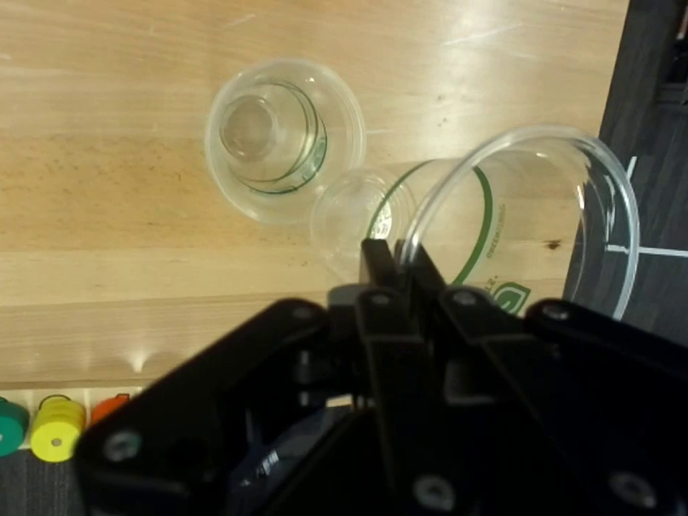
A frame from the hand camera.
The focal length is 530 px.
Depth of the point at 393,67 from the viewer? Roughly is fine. 44cm, roughly.
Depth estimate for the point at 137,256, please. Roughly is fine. The depth is 40cm.
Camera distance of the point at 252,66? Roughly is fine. About 39cm.
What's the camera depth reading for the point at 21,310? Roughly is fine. It's 38cm away.
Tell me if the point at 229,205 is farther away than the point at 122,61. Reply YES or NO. YES.
